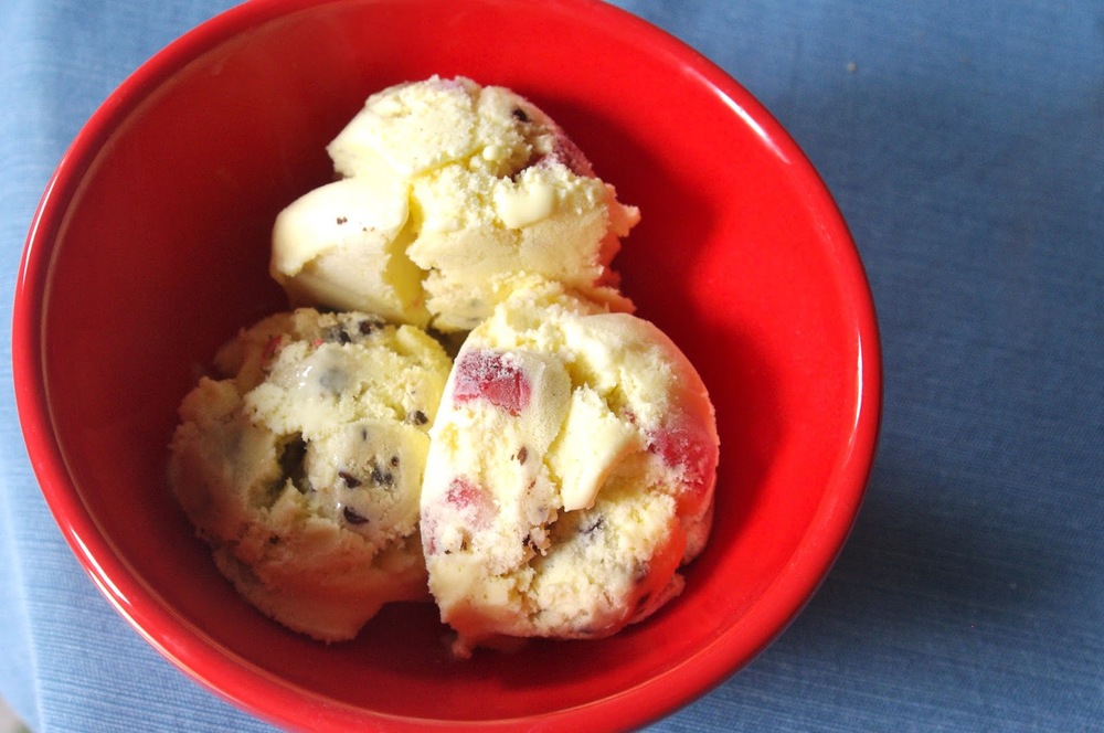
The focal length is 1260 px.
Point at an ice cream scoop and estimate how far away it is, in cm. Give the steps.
Position in the image: (563, 474)
Endpoints: (523, 636), (603, 311)
Apparent size = √((603 − 523)² + (636 − 311)²) = 335 px
Physical size ≈ 5.5 cm
Distance from the camera = focal length × physical size / apparent size = 1260 × 5.5 / 335 = 20.7 cm
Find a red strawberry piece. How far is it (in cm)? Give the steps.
Position in the image: (491, 381)
Endpoints: (456, 368), (530, 394)
Apparent size = √((530 − 456)² + (394 − 368)²) = 78 px
Physical size ≈ 1.3 cm
Distance from the camera = focal length × physical size / apparent size = 1260 × 1.3 / 78 = 21.0 cm
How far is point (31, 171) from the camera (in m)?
0.257
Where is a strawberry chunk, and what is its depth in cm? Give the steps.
Position in the image: (687, 455)
Endpoints: (662, 426), (711, 485)
Apparent size = √((711 − 662)² + (485 − 426)²) = 77 px
Physical size ≈ 1.3 cm
Distance from the camera = focal length × physical size / apparent size = 1260 × 1.3 / 77 = 21.3 cm
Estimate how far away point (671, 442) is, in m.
0.207
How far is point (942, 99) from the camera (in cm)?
27.9
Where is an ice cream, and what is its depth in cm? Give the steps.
Position in the image: (449, 212)
Endpoints: (274, 229), (635, 209)
Apparent size = √((635 − 274)² + (229 − 209)²) = 362 px
Physical size ≈ 6.3 cm
Distance from the camera = focal length × physical size / apparent size = 1260 × 6.3 / 362 = 21.9 cm
